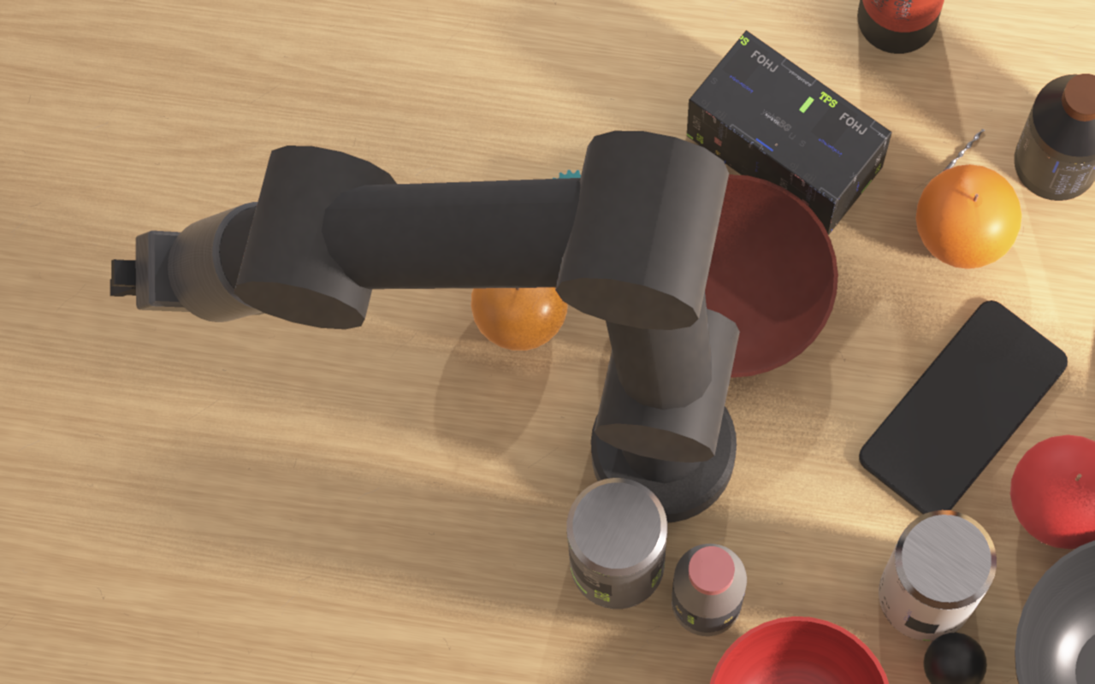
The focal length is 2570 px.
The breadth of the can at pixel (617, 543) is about 0.06 m.
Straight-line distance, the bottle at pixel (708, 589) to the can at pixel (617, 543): 0.07 m.
